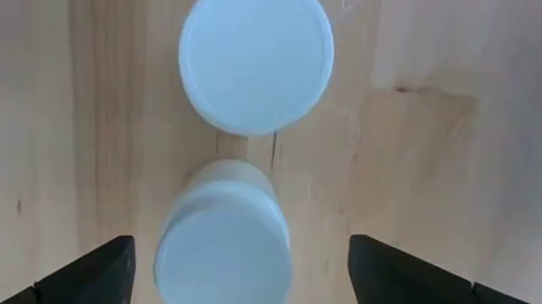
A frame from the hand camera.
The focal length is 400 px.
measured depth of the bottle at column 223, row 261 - 3.9 inches
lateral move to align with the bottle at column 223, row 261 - left: 0.3 inches
